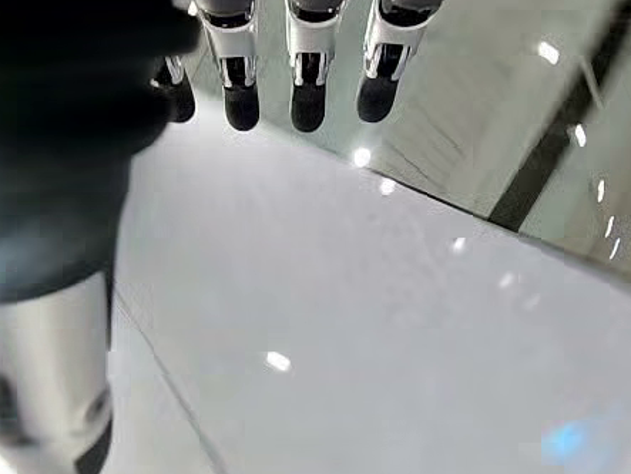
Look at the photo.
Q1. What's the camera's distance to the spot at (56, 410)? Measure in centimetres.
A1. 7.4

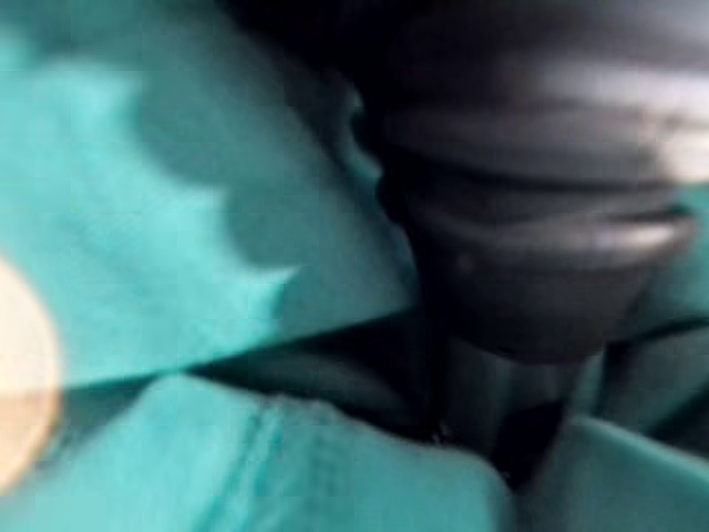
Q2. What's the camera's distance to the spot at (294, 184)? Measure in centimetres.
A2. 7.2

